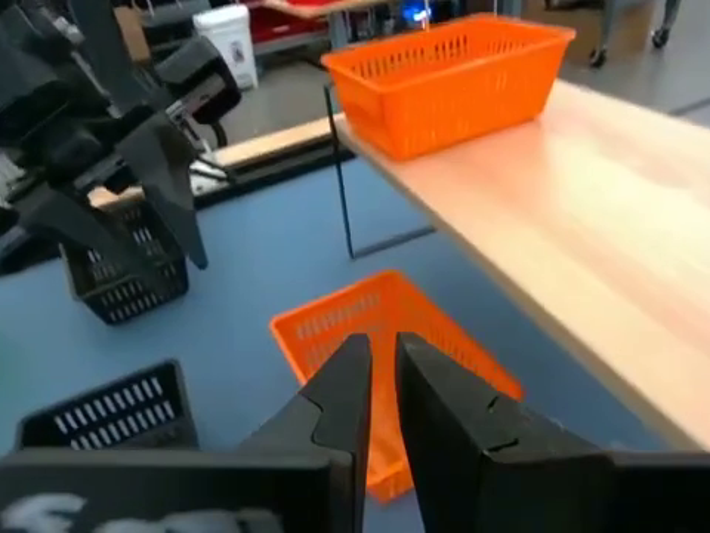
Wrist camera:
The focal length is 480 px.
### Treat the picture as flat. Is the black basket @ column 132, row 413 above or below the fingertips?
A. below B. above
A

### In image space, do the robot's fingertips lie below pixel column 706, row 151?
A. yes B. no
A

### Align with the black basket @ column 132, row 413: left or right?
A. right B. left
B

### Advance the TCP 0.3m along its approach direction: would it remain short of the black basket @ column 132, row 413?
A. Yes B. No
B

